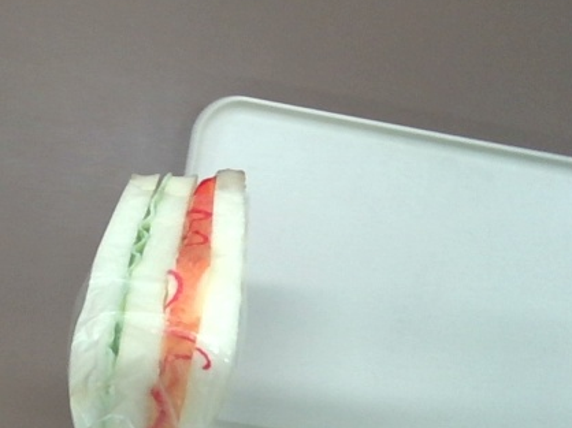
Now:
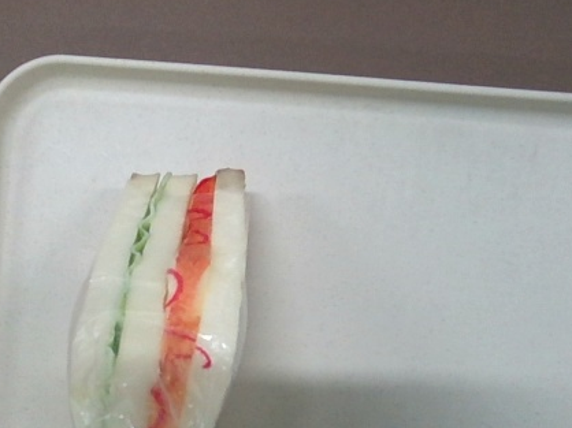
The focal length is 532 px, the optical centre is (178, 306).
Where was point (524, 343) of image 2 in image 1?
[476, 280]
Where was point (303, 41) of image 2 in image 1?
[375, 100]
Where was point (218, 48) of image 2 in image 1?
[327, 99]
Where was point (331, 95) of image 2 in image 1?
[387, 132]
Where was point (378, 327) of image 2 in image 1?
[399, 265]
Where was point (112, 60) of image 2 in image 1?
[269, 101]
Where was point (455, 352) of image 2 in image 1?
[439, 282]
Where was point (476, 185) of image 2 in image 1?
[460, 191]
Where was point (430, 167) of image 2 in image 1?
[436, 178]
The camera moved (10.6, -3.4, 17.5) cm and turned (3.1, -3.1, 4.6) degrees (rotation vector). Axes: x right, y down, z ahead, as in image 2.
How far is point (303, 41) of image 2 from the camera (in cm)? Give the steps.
Same point in image 1: (375, 100)
Lens distortion: small
Without the rotation = (375, 100) rotated by (-3.1, 3.1, -4.6) degrees = (388, 112)
Shift in x = 388 − 303 = 85 px
Pixels from centre = 388 − 178 = 210 px
Depth = (focal length × move right − pixels from centre × move ahead) / shift = (532 × 10.6 − 210 × 17.5) / 85 = (5639.2 − 3675) / 85 = 1964.2 / 85 = 23.1 cm
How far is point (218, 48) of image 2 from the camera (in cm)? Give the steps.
Same point in image 1: (327, 99)
Lens distortion: small
Without the rotation = (327, 99) rotated by (-3.1, 3.1, -4.6) degrees = (339, 116)
Shift in x = 339 − 218 = 121 px
Pixels from centre = 339 − 178 = 161 px
Depth = (focal length × move right − pixels from centre × move ahead) / shift = (532 × 10.6 − 161 × 17.5) / 121 = (5639.2 − 2817.5) / 121 = 2821.7 / 121 = 23.3 cm
